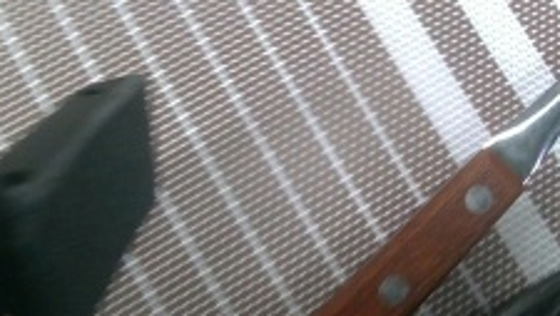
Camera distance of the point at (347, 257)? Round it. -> approximately 12 centimetres
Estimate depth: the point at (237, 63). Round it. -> approximately 13 centimetres
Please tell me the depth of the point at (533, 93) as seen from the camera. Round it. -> approximately 13 centimetres
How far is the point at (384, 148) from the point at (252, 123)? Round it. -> approximately 3 centimetres
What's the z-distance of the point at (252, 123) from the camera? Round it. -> approximately 13 centimetres
